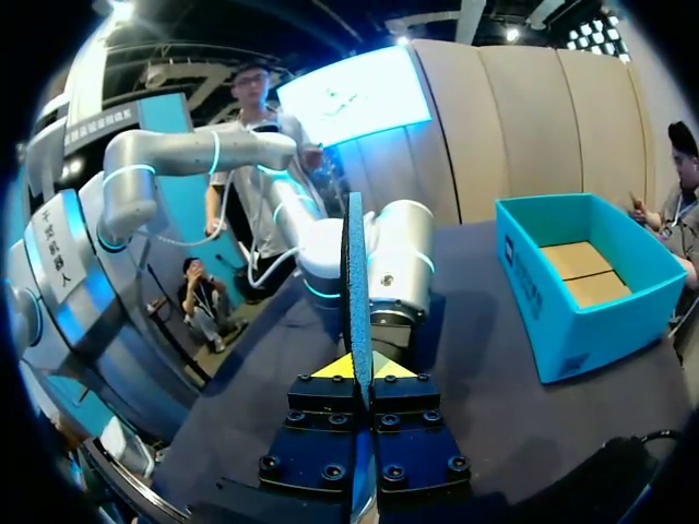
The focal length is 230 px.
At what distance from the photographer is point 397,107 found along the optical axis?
4.257ft

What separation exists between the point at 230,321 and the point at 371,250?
6.742 ft

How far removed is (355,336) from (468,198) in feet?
6.197

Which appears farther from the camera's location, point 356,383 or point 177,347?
point 177,347

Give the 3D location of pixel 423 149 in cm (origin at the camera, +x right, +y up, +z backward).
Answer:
(43.9, 90.1, -153.1)

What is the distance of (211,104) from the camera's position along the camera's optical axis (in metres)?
2.531

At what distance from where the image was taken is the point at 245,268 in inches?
95.99

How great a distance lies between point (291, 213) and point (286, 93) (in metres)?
1.557

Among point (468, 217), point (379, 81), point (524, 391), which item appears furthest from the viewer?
point (468, 217)

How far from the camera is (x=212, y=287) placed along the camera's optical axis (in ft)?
5.603

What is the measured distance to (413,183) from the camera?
173.4 cm

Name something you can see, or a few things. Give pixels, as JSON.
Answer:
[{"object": "insole", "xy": [357, 278]}]

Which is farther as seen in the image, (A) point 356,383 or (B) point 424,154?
(B) point 424,154

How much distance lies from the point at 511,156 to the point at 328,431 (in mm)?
2196

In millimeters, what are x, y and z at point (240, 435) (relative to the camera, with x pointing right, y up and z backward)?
(-213, -287, -275)

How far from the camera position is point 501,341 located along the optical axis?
31.1cm

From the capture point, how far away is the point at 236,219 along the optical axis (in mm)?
2415

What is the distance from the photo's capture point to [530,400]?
0.209 metres
